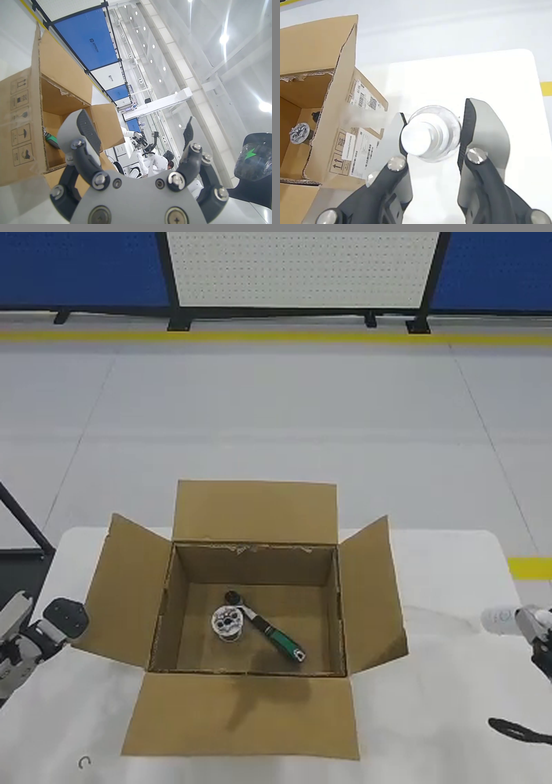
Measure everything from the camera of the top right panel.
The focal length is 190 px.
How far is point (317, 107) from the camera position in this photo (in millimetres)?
620

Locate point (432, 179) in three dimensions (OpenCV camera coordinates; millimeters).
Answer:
(34, 150, 419)

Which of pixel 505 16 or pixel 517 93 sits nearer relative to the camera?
pixel 517 93

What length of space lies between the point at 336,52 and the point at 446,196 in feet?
1.25

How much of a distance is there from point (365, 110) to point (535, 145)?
0.37 m

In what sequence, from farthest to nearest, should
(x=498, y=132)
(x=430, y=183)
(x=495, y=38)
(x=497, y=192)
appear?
(x=495, y=38) → (x=430, y=183) → (x=498, y=132) → (x=497, y=192)

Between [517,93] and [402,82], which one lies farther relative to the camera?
[402,82]

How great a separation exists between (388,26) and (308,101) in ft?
4.09

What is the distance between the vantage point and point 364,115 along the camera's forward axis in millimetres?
428

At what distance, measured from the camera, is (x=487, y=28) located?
132.7 centimetres

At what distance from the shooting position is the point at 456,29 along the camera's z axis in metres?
1.40

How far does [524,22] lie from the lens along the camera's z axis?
1.25 metres

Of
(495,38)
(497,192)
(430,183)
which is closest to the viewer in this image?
(497,192)

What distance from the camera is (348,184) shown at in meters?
0.39

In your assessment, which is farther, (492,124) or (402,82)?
(402,82)

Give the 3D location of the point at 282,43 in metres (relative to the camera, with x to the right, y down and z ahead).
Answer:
(-0.322, -0.161, 0.485)

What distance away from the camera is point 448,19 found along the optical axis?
1.48 m

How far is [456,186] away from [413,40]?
1.28m

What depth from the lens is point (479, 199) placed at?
74mm

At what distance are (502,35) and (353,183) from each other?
1.31 m

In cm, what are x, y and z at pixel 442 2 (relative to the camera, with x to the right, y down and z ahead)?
(21.5, -92.7, 158.7)

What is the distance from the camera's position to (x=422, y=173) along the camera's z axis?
1.417 ft
